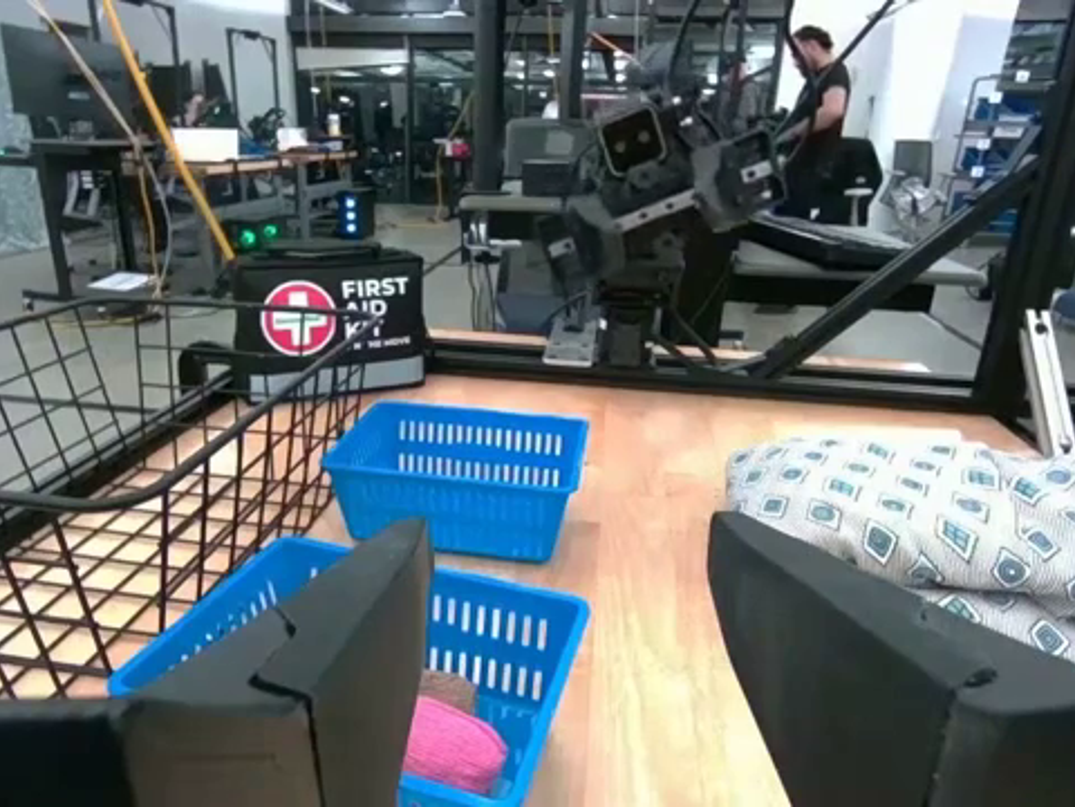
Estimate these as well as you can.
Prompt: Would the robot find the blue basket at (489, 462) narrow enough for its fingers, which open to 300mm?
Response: yes

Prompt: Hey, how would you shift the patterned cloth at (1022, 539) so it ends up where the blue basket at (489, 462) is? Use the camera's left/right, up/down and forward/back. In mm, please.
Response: 270mm left, 28mm up, 146mm forward

